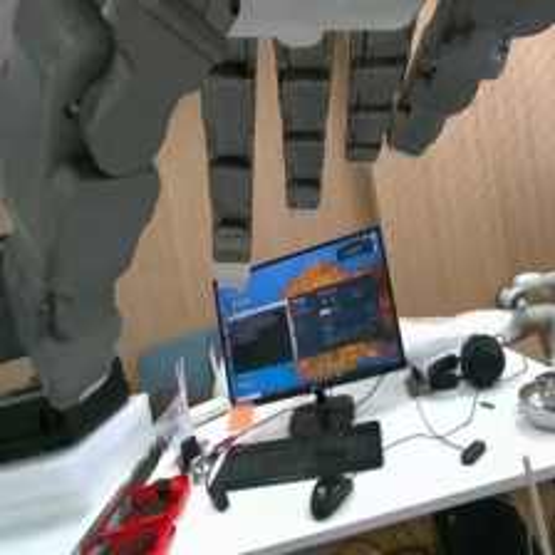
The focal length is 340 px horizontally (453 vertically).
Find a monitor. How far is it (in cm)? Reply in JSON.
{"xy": [323, 315], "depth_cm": 105.1}
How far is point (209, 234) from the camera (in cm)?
280.5
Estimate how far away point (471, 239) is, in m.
2.503
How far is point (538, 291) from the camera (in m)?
2.439
